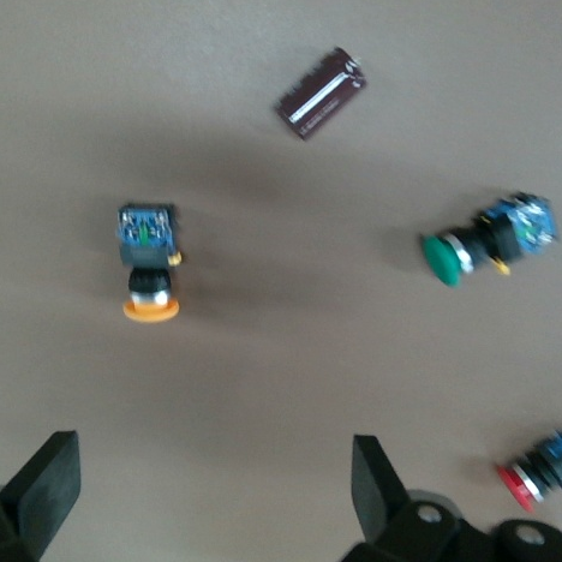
Input: From the fingertips, how far forward (along the gripper axis) is the red button near (554, 464)? Report lengths in centimetres.
Output: 20.1 cm
Input: how far forward must the claw go to be level with the green button near (483, 240)
Report lengths in centimetres.
Output: 15.6 cm
Input: How do I reposition the tool tip sideways and up or down so it's aimed at the red button near (554, 464)? Report lengths in centimetres.
Output: 26.3 cm right, 12.0 cm down
